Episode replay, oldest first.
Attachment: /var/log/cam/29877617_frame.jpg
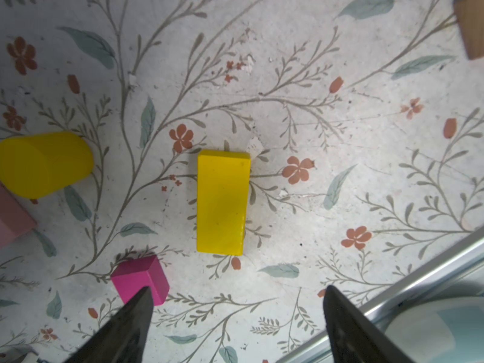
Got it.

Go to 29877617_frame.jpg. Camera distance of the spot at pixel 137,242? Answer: 148 mm
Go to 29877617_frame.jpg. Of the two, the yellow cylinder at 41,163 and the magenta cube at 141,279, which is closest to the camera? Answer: the yellow cylinder
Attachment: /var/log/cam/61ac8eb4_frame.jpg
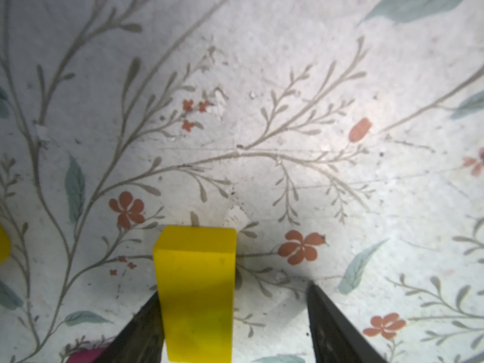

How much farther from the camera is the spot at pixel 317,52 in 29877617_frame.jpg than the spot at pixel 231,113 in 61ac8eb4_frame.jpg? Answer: 39 mm
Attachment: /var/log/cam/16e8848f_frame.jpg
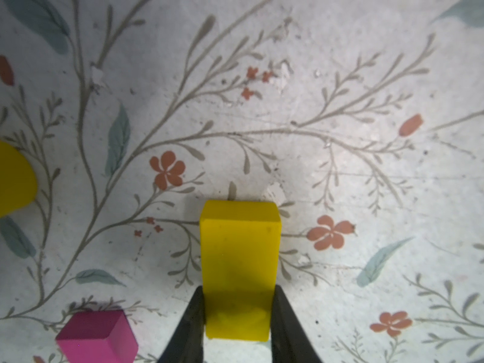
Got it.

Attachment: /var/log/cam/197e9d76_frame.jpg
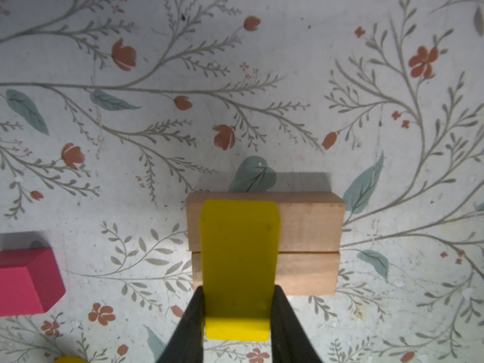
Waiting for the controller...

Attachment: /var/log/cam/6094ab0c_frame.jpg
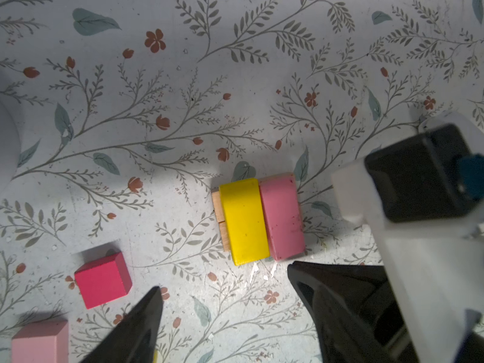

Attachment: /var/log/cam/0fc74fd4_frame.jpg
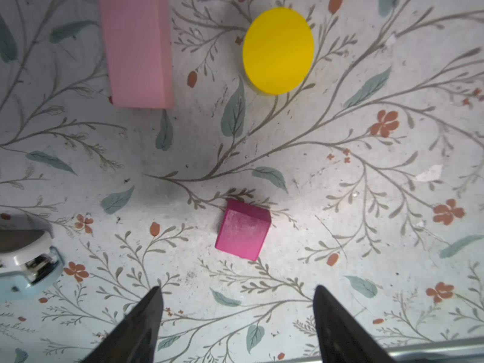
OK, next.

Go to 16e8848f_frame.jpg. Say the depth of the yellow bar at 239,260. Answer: 79 mm
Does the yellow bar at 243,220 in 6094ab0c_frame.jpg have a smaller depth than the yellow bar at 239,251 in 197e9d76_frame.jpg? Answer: no
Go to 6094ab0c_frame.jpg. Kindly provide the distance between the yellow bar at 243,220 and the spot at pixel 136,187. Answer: 93 mm
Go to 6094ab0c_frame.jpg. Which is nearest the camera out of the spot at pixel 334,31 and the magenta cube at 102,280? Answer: the magenta cube at 102,280
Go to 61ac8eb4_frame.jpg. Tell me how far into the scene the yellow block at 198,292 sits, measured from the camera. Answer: 80 mm
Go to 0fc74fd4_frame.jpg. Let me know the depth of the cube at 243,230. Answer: 131 mm
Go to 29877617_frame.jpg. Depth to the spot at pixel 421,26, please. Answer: 105 mm
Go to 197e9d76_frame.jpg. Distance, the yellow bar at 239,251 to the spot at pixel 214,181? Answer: 40 mm
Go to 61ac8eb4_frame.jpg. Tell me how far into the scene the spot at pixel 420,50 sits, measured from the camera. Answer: 63 mm
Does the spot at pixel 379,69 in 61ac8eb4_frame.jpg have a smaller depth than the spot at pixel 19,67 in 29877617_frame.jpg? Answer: yes
